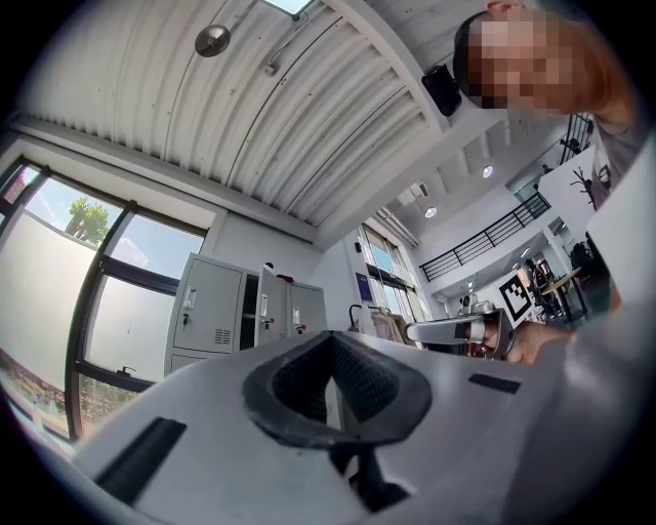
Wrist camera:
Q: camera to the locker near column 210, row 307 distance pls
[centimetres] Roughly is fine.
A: Close to 59 cm.
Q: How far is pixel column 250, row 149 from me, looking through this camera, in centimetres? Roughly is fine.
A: I'd estimate 113 cm.
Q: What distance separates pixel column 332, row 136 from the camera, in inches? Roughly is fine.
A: 46 in, roughly.
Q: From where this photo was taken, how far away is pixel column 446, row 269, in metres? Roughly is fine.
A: It's roughly 4.95 m from the lens.
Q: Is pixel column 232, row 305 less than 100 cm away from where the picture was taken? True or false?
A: True
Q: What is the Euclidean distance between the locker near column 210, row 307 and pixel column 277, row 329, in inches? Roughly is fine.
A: About 14 in.
